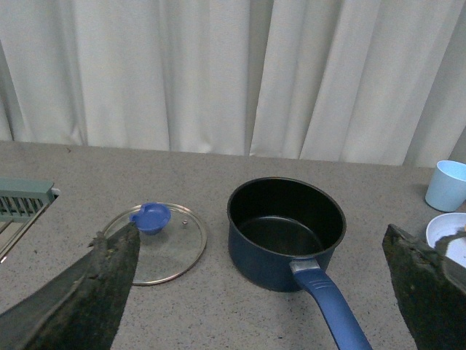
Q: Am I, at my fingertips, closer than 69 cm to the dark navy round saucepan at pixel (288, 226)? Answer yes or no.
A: Yes.
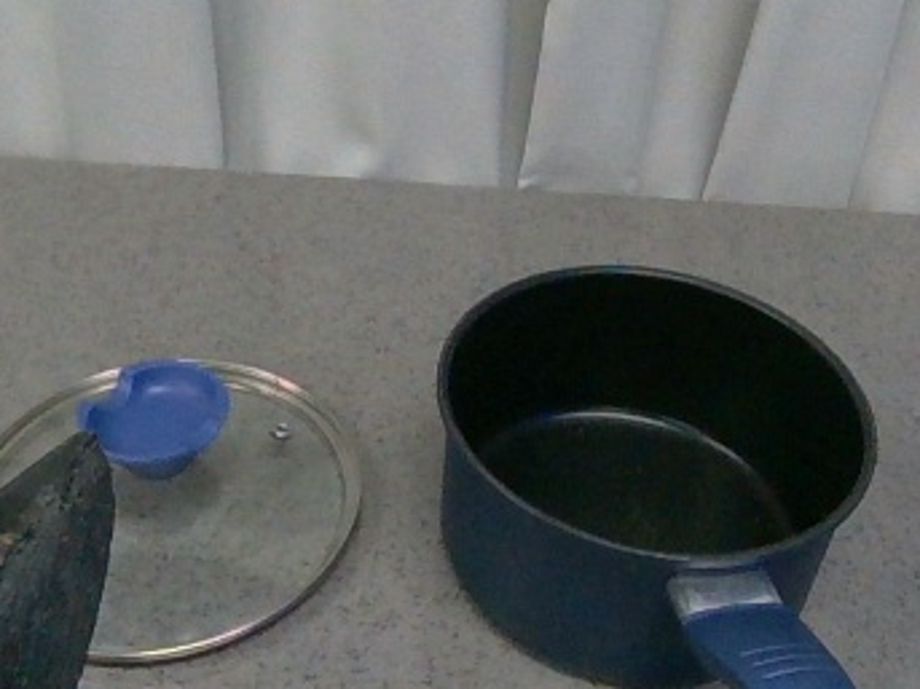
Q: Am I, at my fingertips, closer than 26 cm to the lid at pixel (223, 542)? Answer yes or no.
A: No.
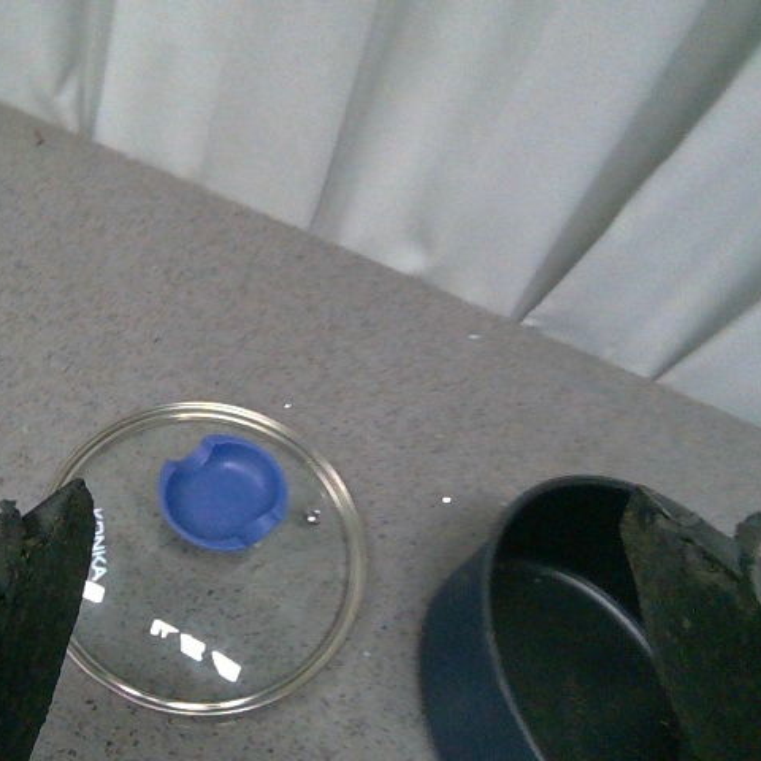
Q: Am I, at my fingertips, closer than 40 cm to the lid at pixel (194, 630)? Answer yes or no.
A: Yes.
